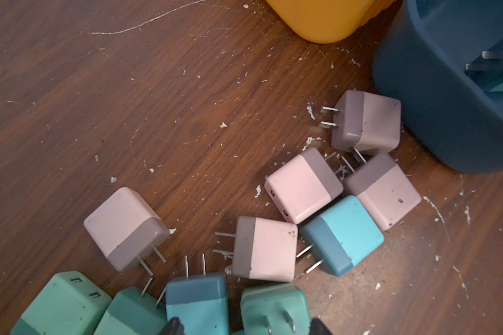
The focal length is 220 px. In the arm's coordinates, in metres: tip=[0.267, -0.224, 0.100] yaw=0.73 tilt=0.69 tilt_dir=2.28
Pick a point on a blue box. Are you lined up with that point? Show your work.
Blue box: at (195, 294)
Spot straight below the gripper: (241, 300)
Gap right in the picture ≈ -0.031 m
Gap up in the picture ≈ 0.002 m
Picture right, in the arm's axes = (cos(yaw), sin(yaw)) = (cos(0.73), sin(0.73)) = (0.745, 0.667)
Picture up, in the arm's axes = (-sin(yaw), cos(yaw)) = (-0.667, 0.745)
Move = gap right · picture right + gap up · picture up = -0.031 · (0.745, 0.667) + 0.002 · (-0.667, 0.745) = (-0.024, -0.019) m
Target = tip + move = (0.267, -0.224) + (-0.024, -0.019) = (0.243, -0.243) m
Distance to move = √((-0.024)² + (-0.019)²) = 0.031 m
Lined up (within 0.02 m)? 0.031 ≥ 0.02, so no
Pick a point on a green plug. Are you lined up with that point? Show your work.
Green plug: at (273, 305)
Spot straight below the gripper: (241, 300)
Gap right in the picture ≈ 0.020 m
Gap up in the picture ≈ -0.002 m
Picture right, in the arm's axes = (cos(yaw), sin(yaw)) = (cos(0.73), sin(0.73)) = (0.745, 0.667)
Picture up, in the arm's axes = (-sin(yaw), cos(yaw)) = (-0.667, 0.745)
Move = gap right · picture right + gap up · picture up = 0.020 · (0.745, 0.667) + (-0.002) · (-0.667, 0.745) = (0.016, 0.012) m
Target = tip + move = (0.267, -0.224) + (0.016, 0.012) = (0.283, -0.212) m
Distance to move = √(0.016² + 0.012²) = 0.02000 m
Lined up (within 0.02 m)? 0.02000 ≥ 0.02, so no
